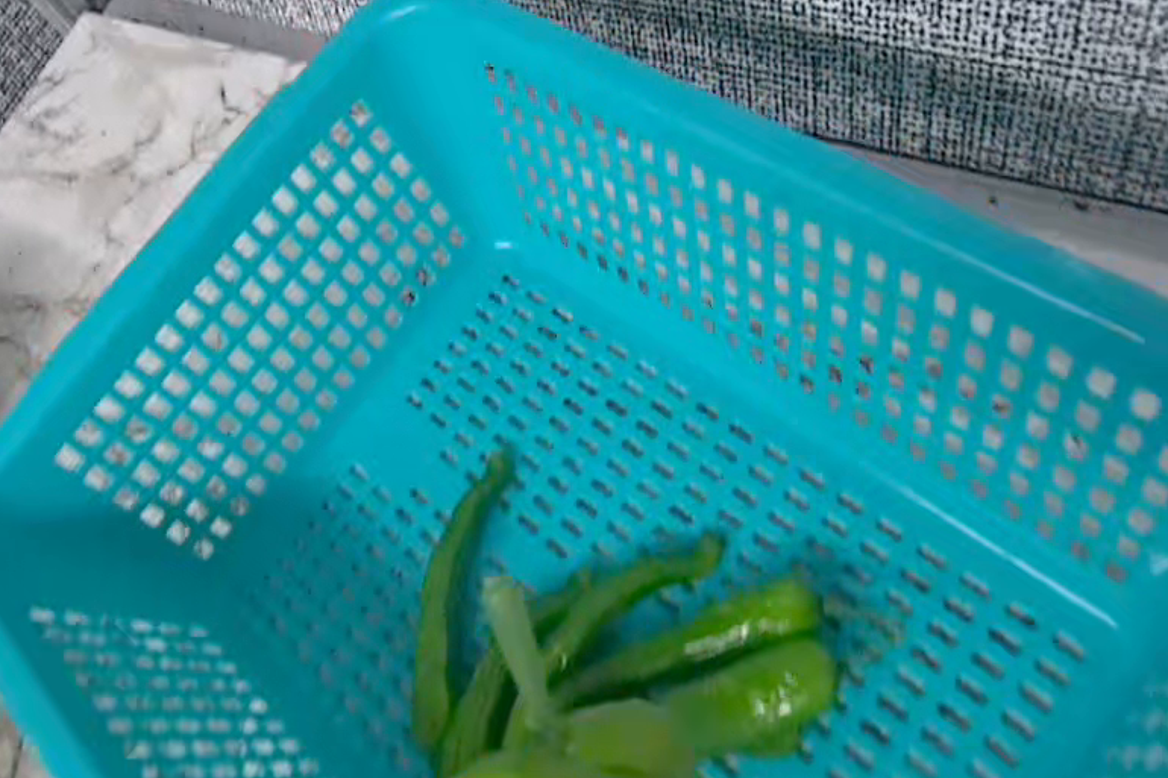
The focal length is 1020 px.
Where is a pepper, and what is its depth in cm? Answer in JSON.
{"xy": [498, 470], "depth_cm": 38.0}
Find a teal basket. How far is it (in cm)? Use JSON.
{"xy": [1124, 540], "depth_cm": 28.4}
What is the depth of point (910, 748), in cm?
30.8
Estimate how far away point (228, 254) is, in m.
0.368
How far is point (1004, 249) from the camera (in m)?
0.255
